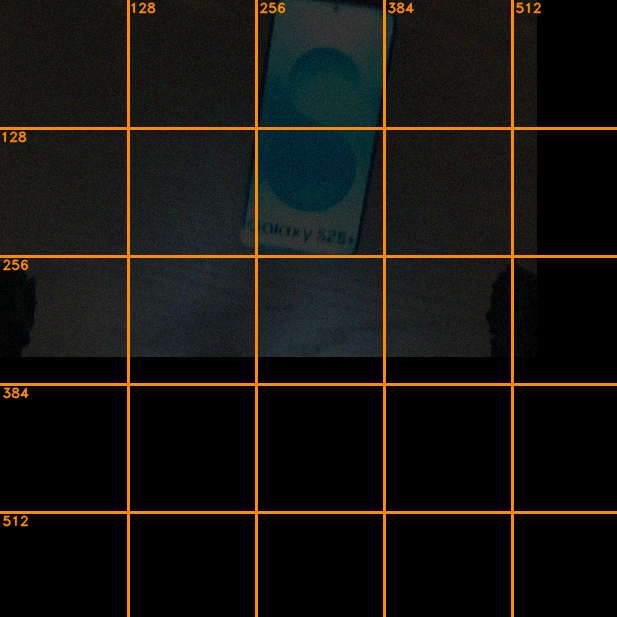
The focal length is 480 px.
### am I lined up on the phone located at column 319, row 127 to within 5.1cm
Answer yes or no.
No.

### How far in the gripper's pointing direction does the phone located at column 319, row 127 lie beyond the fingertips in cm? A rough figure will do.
19cm.

